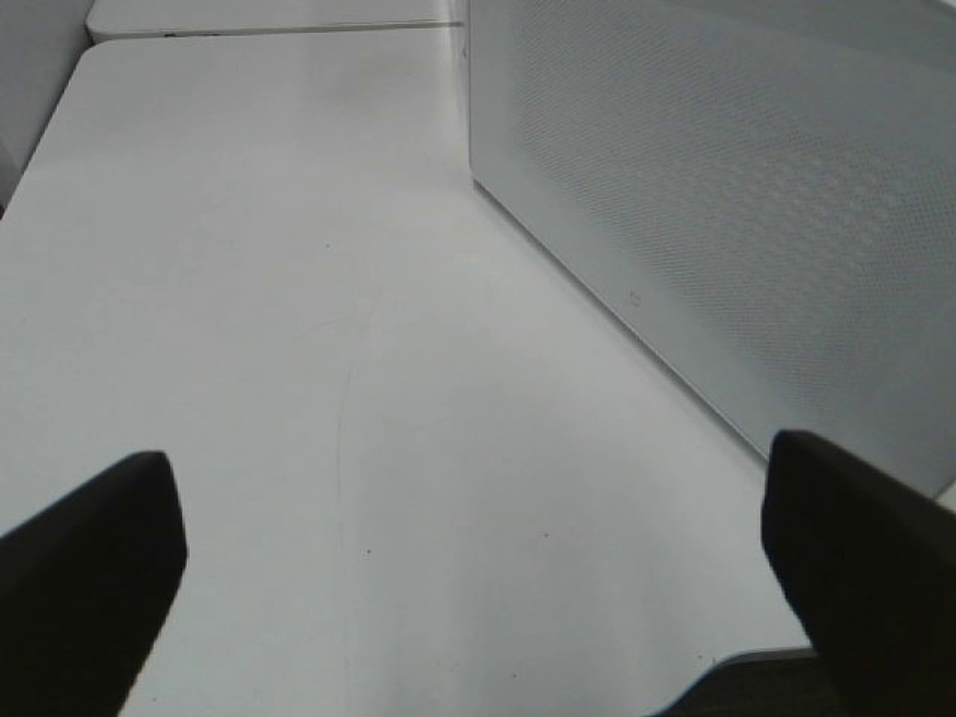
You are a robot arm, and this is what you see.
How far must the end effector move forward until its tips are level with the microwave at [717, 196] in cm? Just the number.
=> 23.4
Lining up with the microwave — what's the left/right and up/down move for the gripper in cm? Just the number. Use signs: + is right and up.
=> +11.4, +0.8
